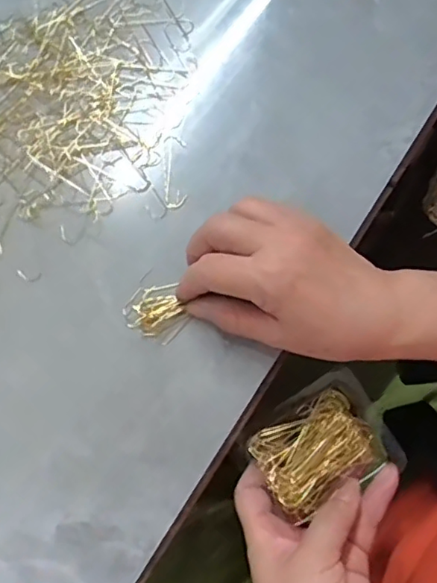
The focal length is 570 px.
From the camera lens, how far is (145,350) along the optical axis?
1.185 feet

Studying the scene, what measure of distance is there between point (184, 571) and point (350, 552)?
197mm

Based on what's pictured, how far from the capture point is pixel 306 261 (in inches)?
12.47

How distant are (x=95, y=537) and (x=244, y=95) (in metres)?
0.31

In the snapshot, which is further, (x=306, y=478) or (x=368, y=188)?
(x=368, y=188)

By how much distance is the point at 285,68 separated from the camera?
0.41 m

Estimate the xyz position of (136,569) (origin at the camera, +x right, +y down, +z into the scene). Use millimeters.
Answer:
(-46, 156, 324)

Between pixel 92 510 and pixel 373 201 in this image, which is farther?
pixel 373 201

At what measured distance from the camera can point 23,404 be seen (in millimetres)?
354

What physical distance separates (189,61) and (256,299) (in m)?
0.21

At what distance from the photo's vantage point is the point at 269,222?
333 millimetres

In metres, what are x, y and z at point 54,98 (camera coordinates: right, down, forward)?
(-0.116, -0.137, 0.415)

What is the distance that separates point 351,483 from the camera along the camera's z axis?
339 millimetres

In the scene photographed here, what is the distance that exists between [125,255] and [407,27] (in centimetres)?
27.0

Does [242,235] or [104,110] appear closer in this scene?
[242,235]

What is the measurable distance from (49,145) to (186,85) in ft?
0.35

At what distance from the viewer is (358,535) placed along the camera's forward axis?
0.33 metres

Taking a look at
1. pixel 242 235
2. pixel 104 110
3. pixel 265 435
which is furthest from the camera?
pixel 104 110

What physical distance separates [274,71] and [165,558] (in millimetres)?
394

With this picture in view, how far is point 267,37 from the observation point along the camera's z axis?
1.385ft

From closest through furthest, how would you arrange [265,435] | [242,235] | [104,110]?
[242,235], [265,435], [104,110]

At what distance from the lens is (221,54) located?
42.3 centimetres

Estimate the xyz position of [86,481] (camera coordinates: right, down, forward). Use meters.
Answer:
(-0.077, 0.112, 0.340)
